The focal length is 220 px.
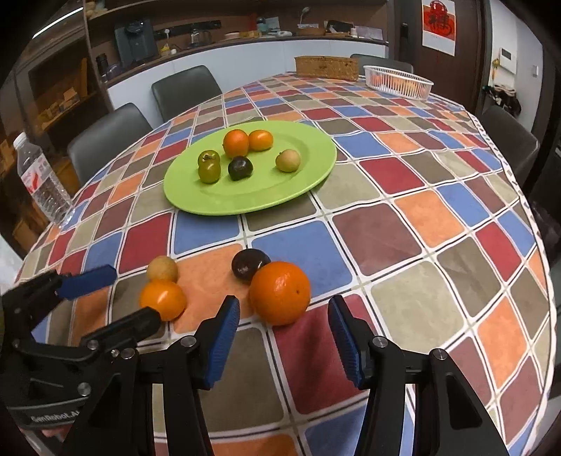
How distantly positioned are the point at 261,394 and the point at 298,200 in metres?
0.17

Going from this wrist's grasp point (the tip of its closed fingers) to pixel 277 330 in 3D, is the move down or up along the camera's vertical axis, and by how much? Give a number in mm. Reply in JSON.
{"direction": "down", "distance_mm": 24}

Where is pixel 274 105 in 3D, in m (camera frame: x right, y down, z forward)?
(-0.021, -0.318, 0.435)

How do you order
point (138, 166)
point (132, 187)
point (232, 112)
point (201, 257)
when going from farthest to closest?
point (232, 112), point (138, 166), point (132, 187), point (201, 257)

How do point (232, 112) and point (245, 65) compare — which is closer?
point (232, 112)

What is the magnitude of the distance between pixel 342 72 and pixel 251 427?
3.206 feet

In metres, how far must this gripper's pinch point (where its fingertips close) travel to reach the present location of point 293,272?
0.02

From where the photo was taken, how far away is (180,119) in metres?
0.49

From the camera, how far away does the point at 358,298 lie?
5.80 inches

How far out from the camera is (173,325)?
5.67 inches

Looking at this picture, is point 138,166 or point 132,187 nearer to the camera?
point 132,187

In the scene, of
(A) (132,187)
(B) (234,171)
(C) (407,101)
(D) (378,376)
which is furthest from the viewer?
(C) (407,101)

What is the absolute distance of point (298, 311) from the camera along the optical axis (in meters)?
0.12

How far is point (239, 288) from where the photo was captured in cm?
16.1

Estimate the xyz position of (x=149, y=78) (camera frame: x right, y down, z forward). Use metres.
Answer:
(-0.666, -0.813, 0.684)

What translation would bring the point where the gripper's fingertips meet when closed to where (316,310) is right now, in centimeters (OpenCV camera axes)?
(2.1, 1.2, 1.6)

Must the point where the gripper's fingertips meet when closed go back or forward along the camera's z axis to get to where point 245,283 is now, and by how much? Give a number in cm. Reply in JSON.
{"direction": "forward", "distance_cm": 3.4}

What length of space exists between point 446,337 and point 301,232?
6.00 inches

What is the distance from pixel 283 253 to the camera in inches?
7.00

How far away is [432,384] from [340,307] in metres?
0.06

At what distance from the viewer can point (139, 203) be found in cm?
24.9

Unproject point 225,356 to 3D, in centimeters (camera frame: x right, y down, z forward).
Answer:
(-2.7, 5.3, 8.7)

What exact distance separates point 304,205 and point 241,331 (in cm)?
13.1

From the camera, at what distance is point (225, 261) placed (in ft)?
0.58

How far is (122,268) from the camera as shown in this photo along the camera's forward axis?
7.19 inches

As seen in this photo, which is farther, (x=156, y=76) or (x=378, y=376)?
(x=156, y=76)

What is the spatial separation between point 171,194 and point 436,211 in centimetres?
29.5
